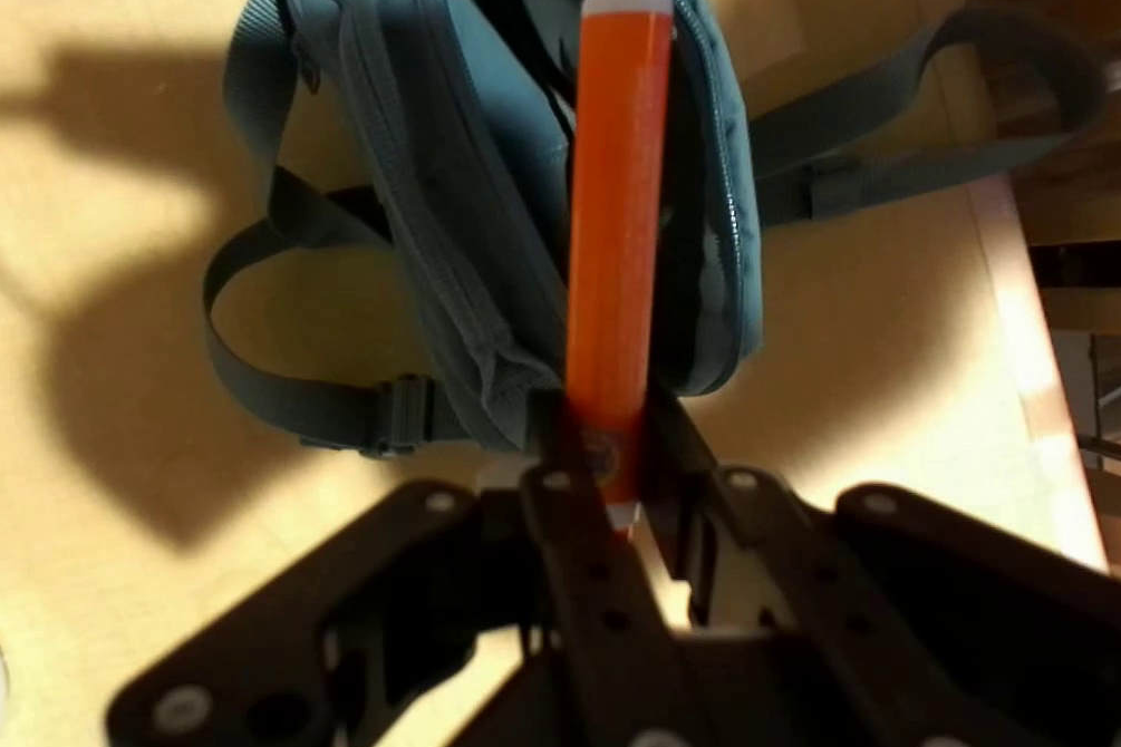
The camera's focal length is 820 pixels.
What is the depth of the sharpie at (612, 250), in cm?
15.4
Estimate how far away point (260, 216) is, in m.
0.37
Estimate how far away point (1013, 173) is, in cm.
42.4
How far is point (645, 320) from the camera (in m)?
0.15
